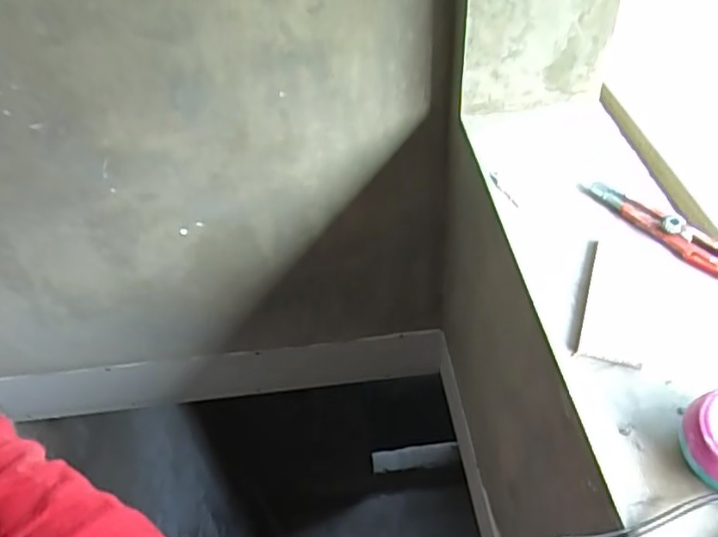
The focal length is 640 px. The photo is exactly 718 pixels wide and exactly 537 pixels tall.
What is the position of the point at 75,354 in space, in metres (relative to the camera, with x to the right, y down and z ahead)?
(-0.559, 0.169, 1.259)

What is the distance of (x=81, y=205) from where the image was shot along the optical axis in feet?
3.21

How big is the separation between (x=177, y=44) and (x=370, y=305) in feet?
2.01

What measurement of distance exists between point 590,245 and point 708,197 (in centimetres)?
62.2

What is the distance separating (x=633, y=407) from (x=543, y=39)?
0.48 meters

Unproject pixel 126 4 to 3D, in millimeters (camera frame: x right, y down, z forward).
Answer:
(-283, -321, 776)

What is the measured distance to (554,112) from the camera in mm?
860

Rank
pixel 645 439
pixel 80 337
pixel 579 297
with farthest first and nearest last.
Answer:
pixel 80 337
pixel 579 297
pixel 645 439

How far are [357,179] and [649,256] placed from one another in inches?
18.27

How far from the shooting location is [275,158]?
937 mm

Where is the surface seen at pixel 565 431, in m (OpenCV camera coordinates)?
(0.187, 0.148, 0.578)

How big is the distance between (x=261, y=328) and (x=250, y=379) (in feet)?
0.57

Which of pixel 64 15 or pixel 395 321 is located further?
pixel 395 321

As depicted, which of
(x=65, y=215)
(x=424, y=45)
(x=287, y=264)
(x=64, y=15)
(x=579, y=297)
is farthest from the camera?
(x=287, y=264)

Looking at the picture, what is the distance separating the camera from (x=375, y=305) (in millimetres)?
1236

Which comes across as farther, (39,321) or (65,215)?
(39,321)

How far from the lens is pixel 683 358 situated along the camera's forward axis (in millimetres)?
552

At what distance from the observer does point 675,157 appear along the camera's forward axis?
1.06 m

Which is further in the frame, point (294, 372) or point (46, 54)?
point (294, 372)

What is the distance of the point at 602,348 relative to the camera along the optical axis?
1.858ft

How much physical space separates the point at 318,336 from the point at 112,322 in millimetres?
392

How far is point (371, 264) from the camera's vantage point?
1152 millimetres

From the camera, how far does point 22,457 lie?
0.943 ft
